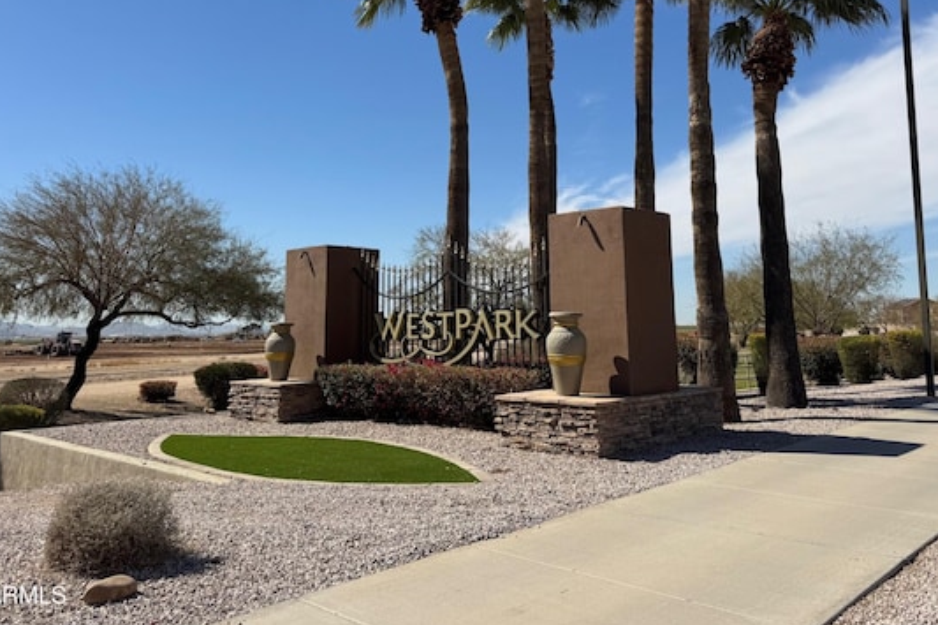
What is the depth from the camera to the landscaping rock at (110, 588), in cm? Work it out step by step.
Edges: (82, 596), (138, 584)
Real size across the view ~ 33.9 cm
Size in pixels = sqrt((138 - 82)**2 + (596 - 584)**2) = 57 px
Focal length ~ 780 px
Distance = focal length * real size / size in pixels = 780 * 33.9 / 57 = 463.9 cm
